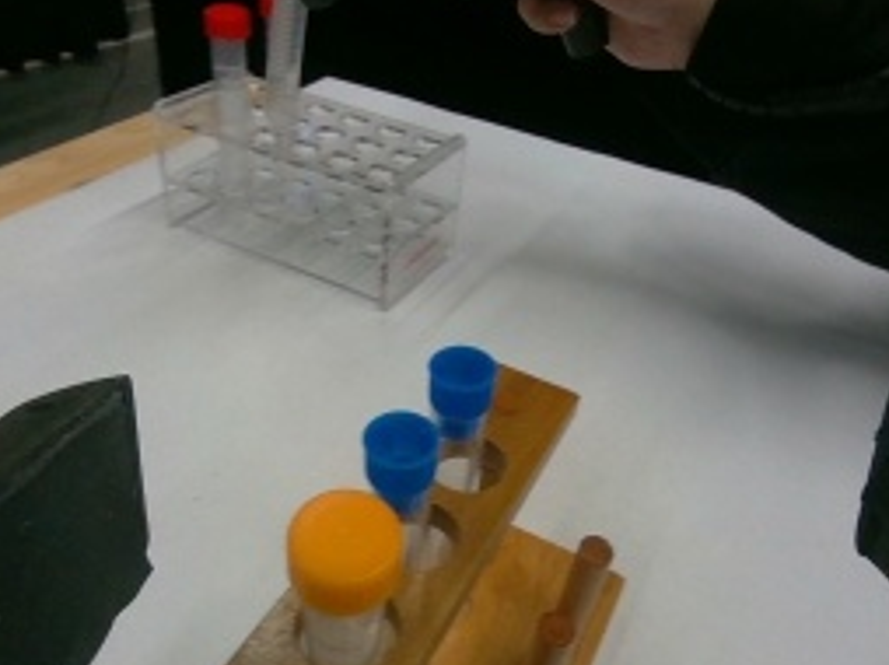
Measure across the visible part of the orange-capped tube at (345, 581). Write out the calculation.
True size ≈ 1.9 cm
Edges: (292, 581), (400, 581)
Apparent size = 400 - 292 = 108 px
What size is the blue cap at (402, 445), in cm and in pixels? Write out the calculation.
True size ≈ 2.1 cm
Edges: (402, 411), (402, 509)
Apparent size = 509 - 411 = 98 px
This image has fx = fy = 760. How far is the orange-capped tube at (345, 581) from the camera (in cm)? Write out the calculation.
Depth = focal length × true size / apparent size = 760 × 1.9 / 108 = 13.4 cm
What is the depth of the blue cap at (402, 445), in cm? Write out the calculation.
Depth = focal length × true size / apparent size = 760 × 2.1 / 98 = 16.3 cm
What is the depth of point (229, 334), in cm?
38.3
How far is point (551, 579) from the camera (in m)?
0.265
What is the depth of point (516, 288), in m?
0.437
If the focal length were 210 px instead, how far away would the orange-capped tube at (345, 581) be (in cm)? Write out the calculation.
Depth = focal length × true size / apparent size = 210 × 1.9 / 108 = 3.7 cm
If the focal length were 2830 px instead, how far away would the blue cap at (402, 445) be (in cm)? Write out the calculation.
Depth = focal length × true size / apparent size = 2830 × 2.1 / 98 = 60.6 cm
